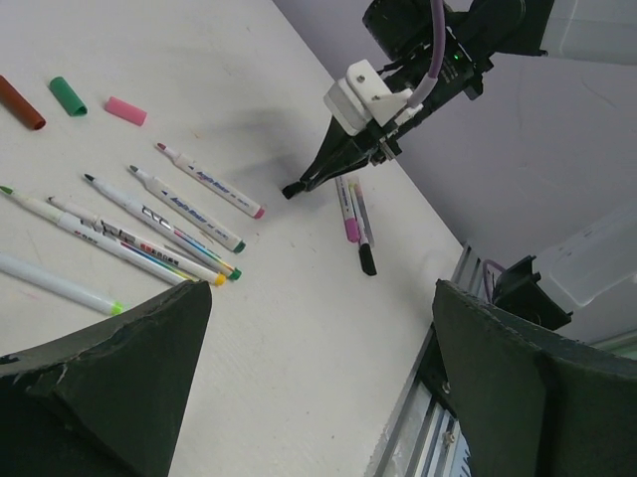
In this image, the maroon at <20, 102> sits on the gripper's left.
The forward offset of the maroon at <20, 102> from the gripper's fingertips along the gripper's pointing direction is 16cm.
